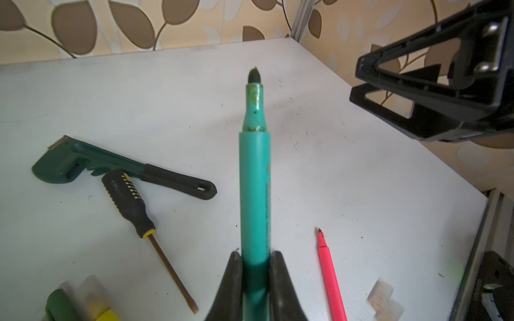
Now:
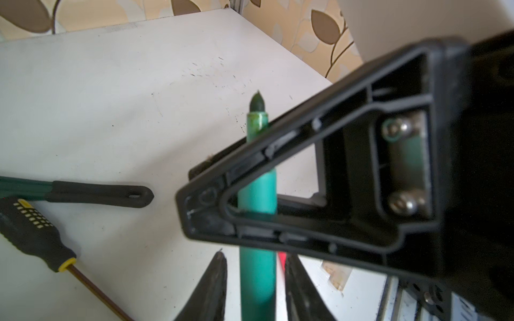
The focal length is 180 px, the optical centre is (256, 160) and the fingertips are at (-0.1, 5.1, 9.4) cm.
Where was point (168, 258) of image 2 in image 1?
[223, 250]
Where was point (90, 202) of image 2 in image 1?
[168, 187]
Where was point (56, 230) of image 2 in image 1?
[144, 203]
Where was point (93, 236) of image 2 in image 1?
[167, 215]
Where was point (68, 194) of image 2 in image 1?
[154, 176]
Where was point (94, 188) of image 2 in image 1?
[173, 175]
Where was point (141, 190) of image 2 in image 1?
[208, 184]
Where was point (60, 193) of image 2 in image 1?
[149, 174]
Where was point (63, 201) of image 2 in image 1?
[150, 181]
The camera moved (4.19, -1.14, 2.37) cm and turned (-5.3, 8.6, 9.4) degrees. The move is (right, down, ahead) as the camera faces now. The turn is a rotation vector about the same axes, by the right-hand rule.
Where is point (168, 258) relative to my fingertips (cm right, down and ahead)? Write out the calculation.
Match in image 1: (223, 250)
Lens distortion: small
Without the rotation = (223, 250) rotated by (5.3, -8.6, -9.4) degrees = (210, 239)
Parallax in x = 210 - 168 = 42 px
Pixels from centre = 210 - 256 = -46 px
Depth = (focal length · move right - pixels from centre · move ahead) / parallax = (180 · 4.19 - (-46) · 2.37) / 42 = (754.2 - (-109.02)) / 42 = 863.22 / 42 = 20.6 cm
Right of the camera ≈ -10.1 cm
Down from the camera ≈ 10.6 cm
From the fingertips = (right, down, depth) - fingertips = (-10.1, 10.6, 20.6) - (-0.1, 5.1, 9.4) = (-10.0, 5.5, 11.2) cm
Between the fingers? no
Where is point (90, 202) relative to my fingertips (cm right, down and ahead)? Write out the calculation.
Match in image 1: (168, 187)
Lens distortion: small
Without the rotation = (168, 187) rotated by (5.3, -8.6, -9.4) degrees = (138, 189)
Parallax in x = 138 - 90 = 48 px
Pixels from centre = 138 - 256 = -118 px
Depth = (focal length · move right - pixels from centre · move ahead) / parallax = (180 · 4.19 - (-118) · 2.37) / 48 = (754.2 - (-279.66)) / 48 = 1033.86 / 48 = 21.5 cm
Right of the camera ≈ -20.0 cm
Down from the camera ≈ 4.8 cm
From the fingertips = (right, down, depth) - fingertips = (-20.0, 4.8, 21.5) - (-0.1, 5.1, 9.4) = (-19.9, -0.3, 12.1) cm
Between the fingers? no
